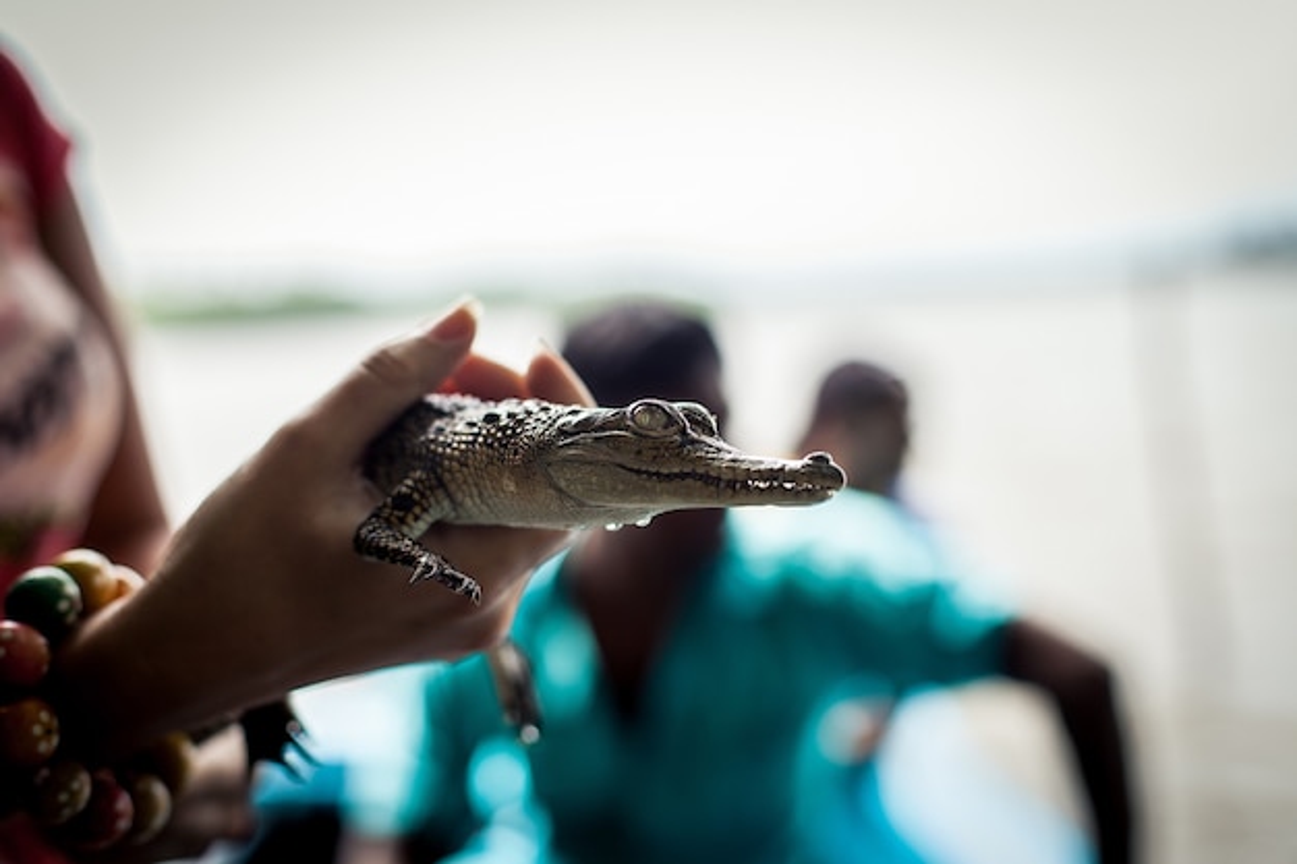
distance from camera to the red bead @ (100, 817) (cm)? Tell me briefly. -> I'd estimate 37.9 centimetres.
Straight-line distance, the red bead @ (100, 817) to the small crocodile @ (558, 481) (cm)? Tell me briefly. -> That's roughly 14.4 centimetres.
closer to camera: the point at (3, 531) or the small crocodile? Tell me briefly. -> The small crocodile is closer.
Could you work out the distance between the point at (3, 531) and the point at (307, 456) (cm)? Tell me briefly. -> I get 15.1 centimetres.
